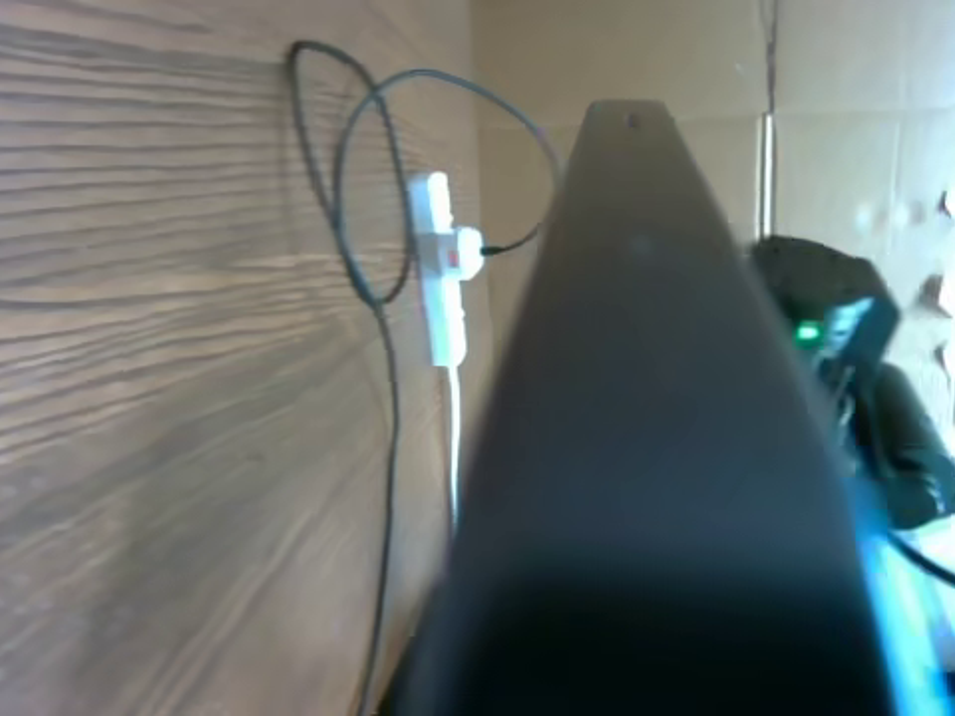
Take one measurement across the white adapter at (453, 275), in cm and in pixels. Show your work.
True size ≈ 19.9 cm
Edges: (438, 173), (465, 352)
Size in the image = √((465 − 438)² + (352 − 173)²) = 181 px
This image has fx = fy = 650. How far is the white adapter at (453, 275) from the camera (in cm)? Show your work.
Distance = focal length × true size / size in the image = 650 × 19.9 / 181 = 71.5 cm
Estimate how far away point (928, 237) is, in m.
0.986
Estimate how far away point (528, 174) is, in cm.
100.5
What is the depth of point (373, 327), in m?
0.540
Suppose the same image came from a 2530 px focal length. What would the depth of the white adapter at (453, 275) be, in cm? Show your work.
Distance = focal length × true size / size in the image = 2530 × 19.9 / 181 = 278.2 cm
